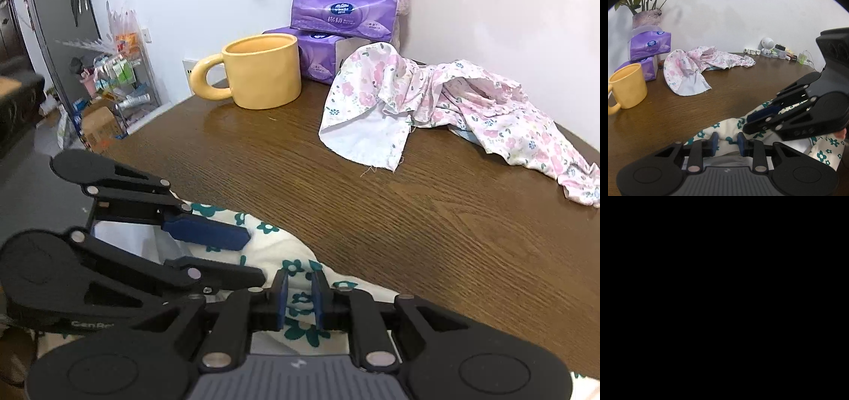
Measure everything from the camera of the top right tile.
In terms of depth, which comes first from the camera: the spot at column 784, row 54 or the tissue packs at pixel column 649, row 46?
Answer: tissue packs at pixel column 649, row 46
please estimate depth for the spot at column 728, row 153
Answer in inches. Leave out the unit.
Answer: 5.8
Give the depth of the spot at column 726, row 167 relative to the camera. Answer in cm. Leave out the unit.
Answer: 5.7
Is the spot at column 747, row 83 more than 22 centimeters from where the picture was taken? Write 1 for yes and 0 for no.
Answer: 1
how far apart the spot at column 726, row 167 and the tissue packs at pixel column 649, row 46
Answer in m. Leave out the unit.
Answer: 0.338
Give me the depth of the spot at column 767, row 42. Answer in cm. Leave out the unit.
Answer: 64.0
